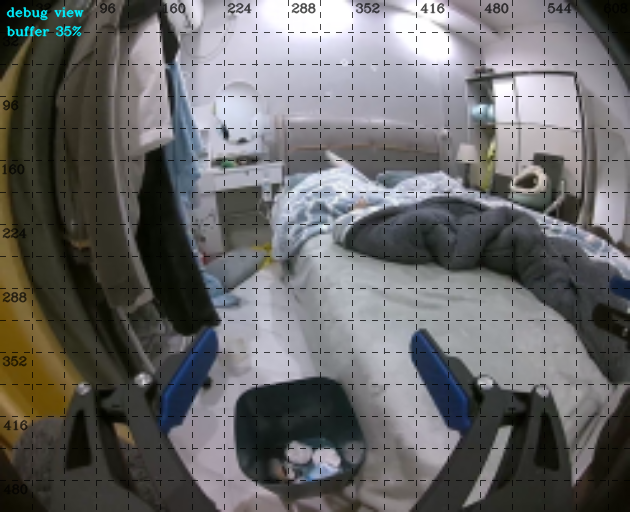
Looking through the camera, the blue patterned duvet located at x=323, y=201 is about 88.1 cm away.
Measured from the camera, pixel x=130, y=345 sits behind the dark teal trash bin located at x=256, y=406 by 14.3 cm.
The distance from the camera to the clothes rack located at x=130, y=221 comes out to 42.0 cm.
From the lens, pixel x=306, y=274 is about 77.0 cm away.
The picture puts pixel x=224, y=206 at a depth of 178.7 cm.
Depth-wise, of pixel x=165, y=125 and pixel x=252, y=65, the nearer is pixel x=165, y=125.
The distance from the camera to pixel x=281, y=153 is 164.3 cm.
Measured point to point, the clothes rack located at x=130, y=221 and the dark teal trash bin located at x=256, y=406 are 49.0 cm apart.
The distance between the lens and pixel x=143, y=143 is 36.0 cm.
